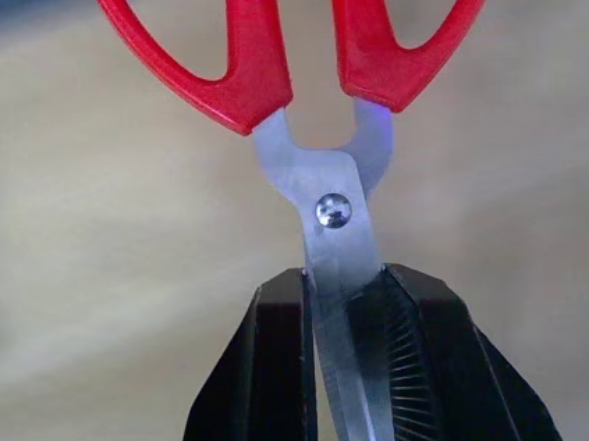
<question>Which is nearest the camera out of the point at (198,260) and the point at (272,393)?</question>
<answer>the point at (272,393)</answer>
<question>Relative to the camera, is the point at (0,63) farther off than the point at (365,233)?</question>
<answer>yes</answer>
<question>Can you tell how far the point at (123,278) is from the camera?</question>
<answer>143 millimetres</answer>
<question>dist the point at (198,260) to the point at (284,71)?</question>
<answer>61 millimetres</answer>
